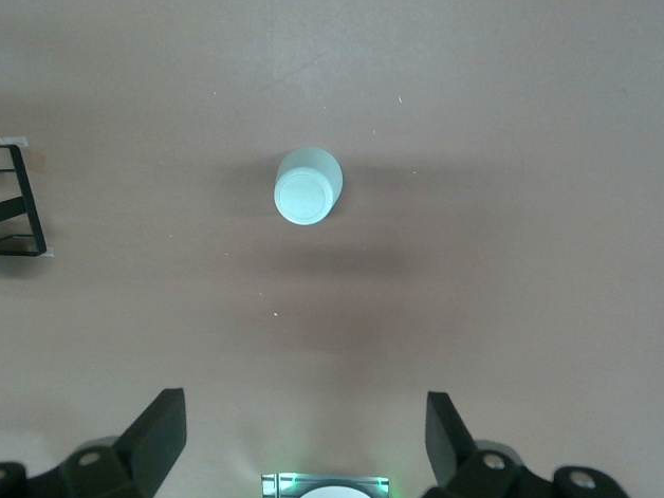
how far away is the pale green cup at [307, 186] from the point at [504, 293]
That's roughly 29 cm.
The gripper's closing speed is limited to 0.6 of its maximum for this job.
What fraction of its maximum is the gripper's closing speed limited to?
The closing speed is limited to 0.6 of its maximum.
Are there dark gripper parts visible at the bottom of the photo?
Yes, two dark gripper parts are visible at the bottom.
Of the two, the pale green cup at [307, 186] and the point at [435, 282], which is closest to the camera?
It looks like the pale green cup at [307, 186] is nearer.
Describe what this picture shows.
A pale blue-green cup-like object sits on a plain greyish surface, with a black frame at the left edge and two dark gripper fingers at the bottom.
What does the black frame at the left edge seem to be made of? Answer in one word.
Metal
